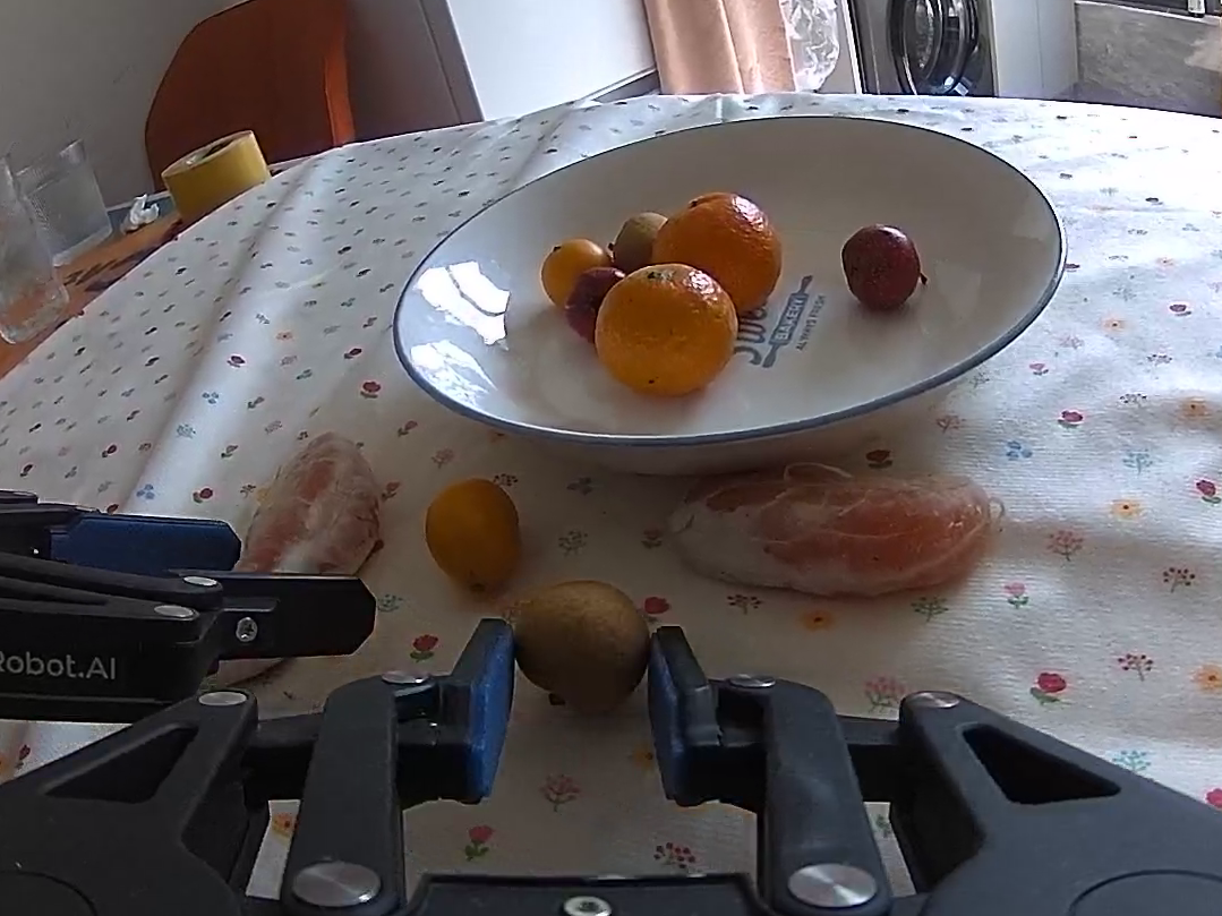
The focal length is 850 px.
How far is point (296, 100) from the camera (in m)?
1.079
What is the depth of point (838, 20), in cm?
137.7
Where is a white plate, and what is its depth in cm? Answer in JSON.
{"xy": [483, 342], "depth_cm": 27.3}
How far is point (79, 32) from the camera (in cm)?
108.2
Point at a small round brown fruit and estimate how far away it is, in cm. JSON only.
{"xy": [886, 275], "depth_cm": 24.4}
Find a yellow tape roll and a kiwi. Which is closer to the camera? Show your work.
Yellow tape roll: pixel (224, 169), depth: about 56.6 cm
Kiwi: pixel (583, 639), depth: about 13.5 cm
Depths: 13.5 < 56.6
Closer to the camera: kiwi
